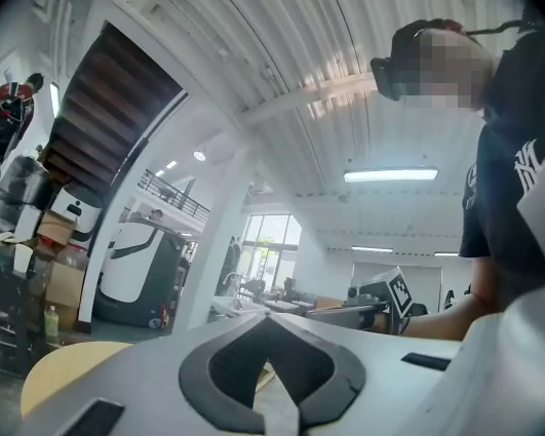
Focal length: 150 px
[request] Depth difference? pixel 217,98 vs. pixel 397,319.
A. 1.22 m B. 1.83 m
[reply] A
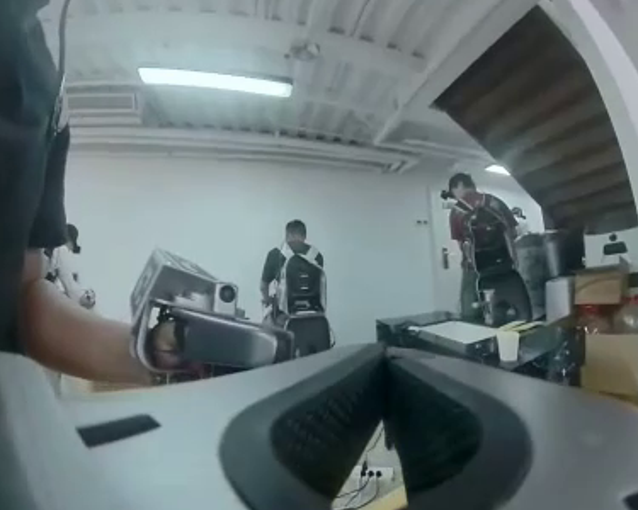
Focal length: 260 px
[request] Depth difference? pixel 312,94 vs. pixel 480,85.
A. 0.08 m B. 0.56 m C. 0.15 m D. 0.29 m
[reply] B
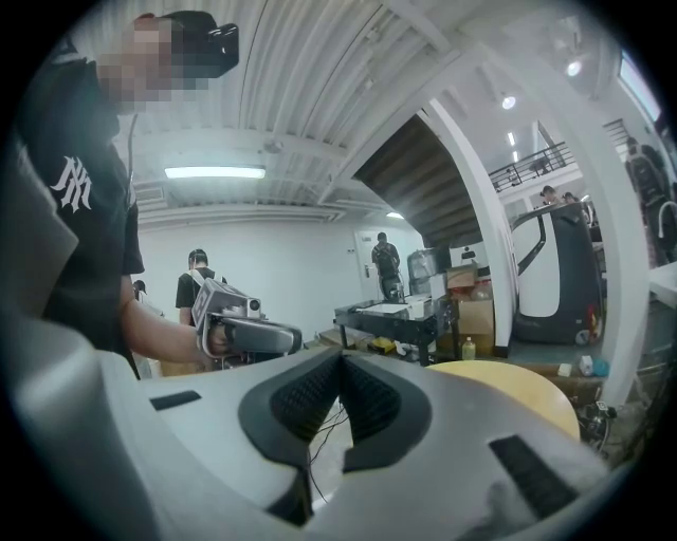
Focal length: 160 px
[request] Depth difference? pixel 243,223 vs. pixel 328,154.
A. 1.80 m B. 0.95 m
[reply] B
